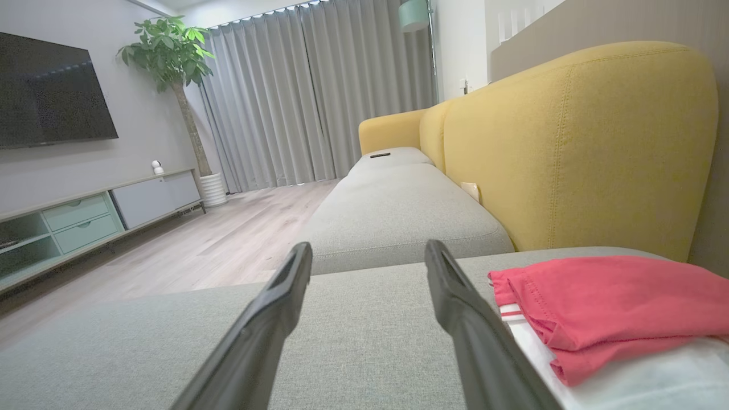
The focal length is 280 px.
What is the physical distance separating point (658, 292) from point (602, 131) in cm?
37.2

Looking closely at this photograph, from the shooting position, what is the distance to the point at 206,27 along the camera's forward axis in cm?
336.4

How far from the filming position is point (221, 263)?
1583 mm

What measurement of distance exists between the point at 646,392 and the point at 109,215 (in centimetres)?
271.4

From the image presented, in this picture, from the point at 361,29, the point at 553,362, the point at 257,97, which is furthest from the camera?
the point at 257,97

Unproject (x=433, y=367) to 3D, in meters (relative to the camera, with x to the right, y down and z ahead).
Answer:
(0.061, 0.124, 0.248)

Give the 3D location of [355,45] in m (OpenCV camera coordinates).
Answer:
(-0.114, -2.181, 3.320)

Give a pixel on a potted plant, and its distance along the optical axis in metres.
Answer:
(164, 53), 2.705 metres

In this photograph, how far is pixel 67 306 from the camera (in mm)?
1385

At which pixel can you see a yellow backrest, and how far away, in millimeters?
(569, 142), 482 millimeters

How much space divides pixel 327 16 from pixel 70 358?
392.7cm

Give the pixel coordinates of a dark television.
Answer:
(51, 96)

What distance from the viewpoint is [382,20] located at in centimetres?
321.4

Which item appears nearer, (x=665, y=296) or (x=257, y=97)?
(x=665, y=296)

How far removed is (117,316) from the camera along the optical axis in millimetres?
453

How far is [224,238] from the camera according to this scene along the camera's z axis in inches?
80.70

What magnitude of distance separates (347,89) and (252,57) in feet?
4.100

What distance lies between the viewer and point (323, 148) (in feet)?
12.346

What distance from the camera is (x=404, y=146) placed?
110.40 inches

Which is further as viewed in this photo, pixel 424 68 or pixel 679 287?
pixel 424 68
